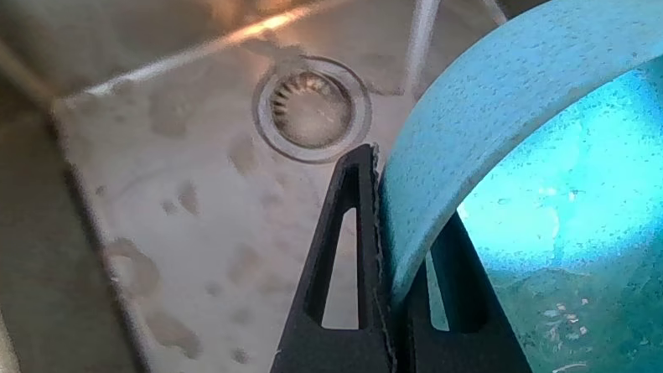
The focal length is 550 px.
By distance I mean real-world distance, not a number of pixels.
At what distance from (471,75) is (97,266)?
434mm

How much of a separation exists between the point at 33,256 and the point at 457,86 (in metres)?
0.330

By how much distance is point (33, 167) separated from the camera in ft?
1.362

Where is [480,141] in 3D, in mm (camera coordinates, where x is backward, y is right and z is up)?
(-85, 23, 7)

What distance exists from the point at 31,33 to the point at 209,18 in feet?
0.511

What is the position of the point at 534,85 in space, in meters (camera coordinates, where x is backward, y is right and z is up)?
(-0.084, 0.031, 0.016)

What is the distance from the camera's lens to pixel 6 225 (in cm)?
32.8

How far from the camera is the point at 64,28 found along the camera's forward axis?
44.2 centimetres

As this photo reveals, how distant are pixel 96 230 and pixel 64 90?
13.8cm

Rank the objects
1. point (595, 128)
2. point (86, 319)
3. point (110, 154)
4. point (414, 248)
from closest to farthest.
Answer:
point (414, 248) < point (595, 128) < point (86, 319) < point (110, 154)

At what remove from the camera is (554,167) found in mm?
146

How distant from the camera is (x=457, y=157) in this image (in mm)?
87

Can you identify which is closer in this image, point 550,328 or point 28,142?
point 550,328

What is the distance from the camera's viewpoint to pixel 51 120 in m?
0.508

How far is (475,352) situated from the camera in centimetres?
8.1

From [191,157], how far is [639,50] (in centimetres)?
48.6

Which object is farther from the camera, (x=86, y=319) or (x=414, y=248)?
(x=86, y=319)

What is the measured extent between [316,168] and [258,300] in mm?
139

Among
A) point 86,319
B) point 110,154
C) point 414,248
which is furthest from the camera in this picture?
point 110,154

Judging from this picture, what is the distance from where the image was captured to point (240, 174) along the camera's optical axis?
528 millimetres

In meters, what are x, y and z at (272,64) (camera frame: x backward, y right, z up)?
(-0.564, -0.060, 0.126)

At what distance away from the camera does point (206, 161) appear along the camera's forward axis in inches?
20.81

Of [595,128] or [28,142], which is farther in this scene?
[28,142]
